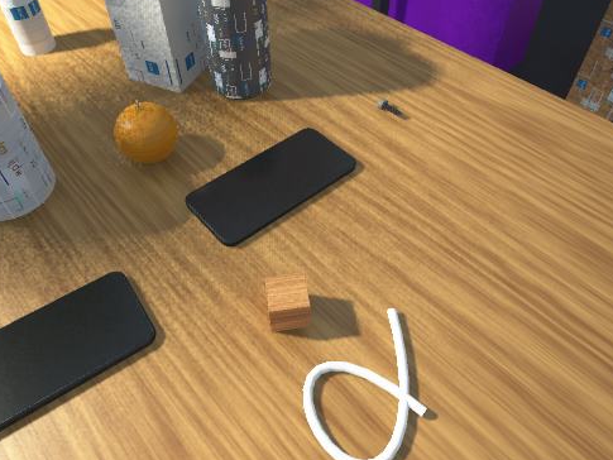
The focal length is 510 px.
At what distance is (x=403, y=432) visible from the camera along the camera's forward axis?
13.19 inches

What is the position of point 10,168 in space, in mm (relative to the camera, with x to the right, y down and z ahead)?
(-253, -52, 422)

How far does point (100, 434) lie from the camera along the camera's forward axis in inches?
13.34

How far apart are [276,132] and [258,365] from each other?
263 mm

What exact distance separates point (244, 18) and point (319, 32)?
0.636 feet

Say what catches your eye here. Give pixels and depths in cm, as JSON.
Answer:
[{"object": "jar", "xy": [234, 20], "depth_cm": 49.4}, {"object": "cube", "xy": [287, 301], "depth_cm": 36.9}, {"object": "phone", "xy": [29, 364], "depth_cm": 36.2}]

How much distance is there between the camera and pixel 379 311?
1.307ft

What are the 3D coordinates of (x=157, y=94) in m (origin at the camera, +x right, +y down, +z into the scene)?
(-0.174, -0.159, 0.582)

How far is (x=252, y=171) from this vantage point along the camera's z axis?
48.7 centimetres

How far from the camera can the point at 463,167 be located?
500 millimetres

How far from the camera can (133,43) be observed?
55.5 centimetres

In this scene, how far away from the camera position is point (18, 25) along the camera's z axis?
60.6cm

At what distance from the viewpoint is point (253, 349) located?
0.378 metres

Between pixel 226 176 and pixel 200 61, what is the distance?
19.5 centimetres
